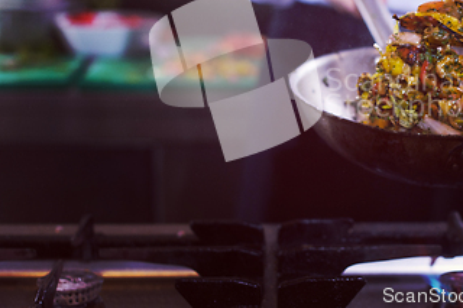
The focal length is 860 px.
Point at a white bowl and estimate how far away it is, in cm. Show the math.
Location: (107, 32)
Opposite edges: (57, 26), (148, 33)
Size in pixels = √((148 - 57)² + (33 - 26)²) = 91 px
True size ≈ 18.3 cm
Depth = focal length · true size / size in pixels = 860 · 18.3 / 91 = 172.9 cm
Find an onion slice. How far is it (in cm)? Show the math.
Location: (439, 126)
Opposite edges: (421, 120), (460, 133)
Size in pixels = √((460 - 421)² + (133 - 120)²) = 41 px
True size ≈ 4.0 cm
Depth = focal length · true size / size in pixels = 860 · 4.0 / 41 = 83.9 cm
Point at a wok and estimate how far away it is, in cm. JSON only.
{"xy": [440, 149], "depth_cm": 81.9}
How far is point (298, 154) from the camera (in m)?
1.427
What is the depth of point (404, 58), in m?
0.861
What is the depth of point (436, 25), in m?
0.863
